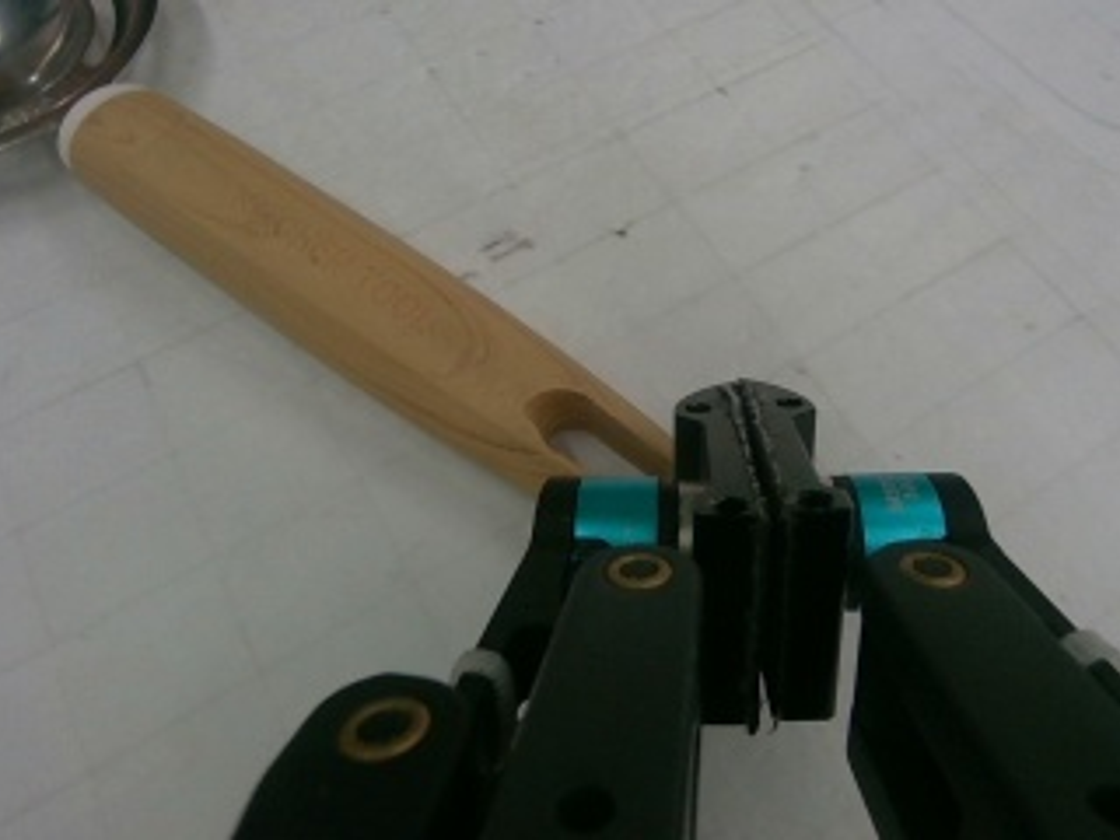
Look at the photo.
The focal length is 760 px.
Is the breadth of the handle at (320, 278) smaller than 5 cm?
Yes

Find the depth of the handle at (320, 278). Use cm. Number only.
11.3

